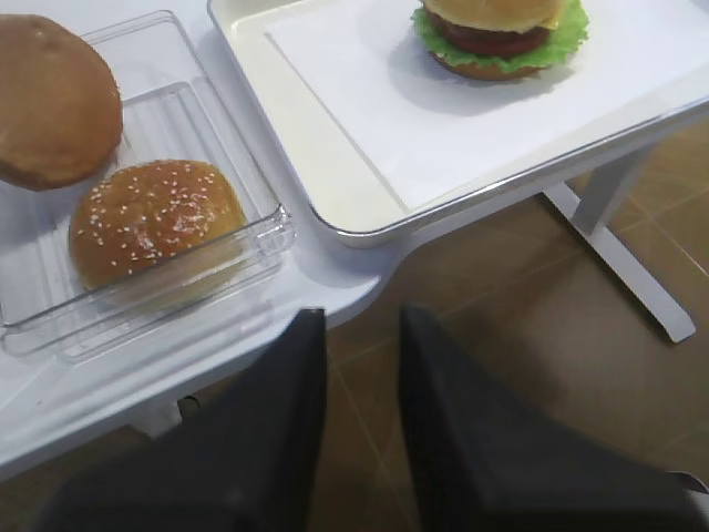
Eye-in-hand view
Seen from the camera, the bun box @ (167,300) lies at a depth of 26 centimetres.
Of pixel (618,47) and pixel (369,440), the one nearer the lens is pixel (618,47).
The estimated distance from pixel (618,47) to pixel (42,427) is 42 centimetres.
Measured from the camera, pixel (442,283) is 118 centimetres away.
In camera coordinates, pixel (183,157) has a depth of 35 centimetres.
